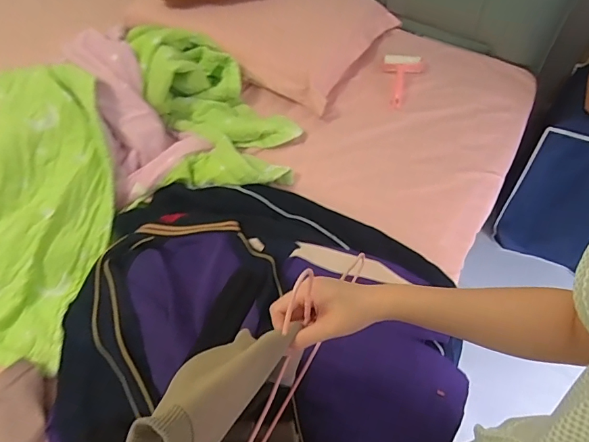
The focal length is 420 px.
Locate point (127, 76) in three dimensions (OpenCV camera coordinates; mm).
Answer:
(-379, -332, 1042)

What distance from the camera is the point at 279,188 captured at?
3.281 feet

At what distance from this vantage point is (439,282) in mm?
852

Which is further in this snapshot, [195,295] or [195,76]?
[195,76]

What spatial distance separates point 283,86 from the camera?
1153 mm

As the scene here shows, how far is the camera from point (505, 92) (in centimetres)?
110.5

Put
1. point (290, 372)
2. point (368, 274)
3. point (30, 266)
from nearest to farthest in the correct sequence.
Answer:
1. point (290, 372)
2. point (368, 274)
3. point (30, 266)

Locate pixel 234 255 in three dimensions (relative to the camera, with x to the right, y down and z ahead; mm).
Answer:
(-112, 69, 832)

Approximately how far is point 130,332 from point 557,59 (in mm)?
1305

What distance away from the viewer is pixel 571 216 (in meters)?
1.23

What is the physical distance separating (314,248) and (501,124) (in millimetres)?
622

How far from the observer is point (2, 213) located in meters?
0.95

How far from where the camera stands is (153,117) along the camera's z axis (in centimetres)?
106.6

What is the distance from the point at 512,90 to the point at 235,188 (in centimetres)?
78.2

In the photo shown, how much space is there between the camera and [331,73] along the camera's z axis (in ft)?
4.38

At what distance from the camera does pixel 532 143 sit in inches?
43.59

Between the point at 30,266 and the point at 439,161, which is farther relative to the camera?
the point at 439,161

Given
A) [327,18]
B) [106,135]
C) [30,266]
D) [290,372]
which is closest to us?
[290,372]

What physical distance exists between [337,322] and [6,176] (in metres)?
0.85

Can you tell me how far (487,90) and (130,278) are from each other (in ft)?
3.28

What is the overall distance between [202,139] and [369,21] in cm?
62.1

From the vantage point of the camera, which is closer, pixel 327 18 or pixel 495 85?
pixel 495 85

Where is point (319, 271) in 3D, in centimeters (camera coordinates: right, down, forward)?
(5.2, 9.9, 82.1)
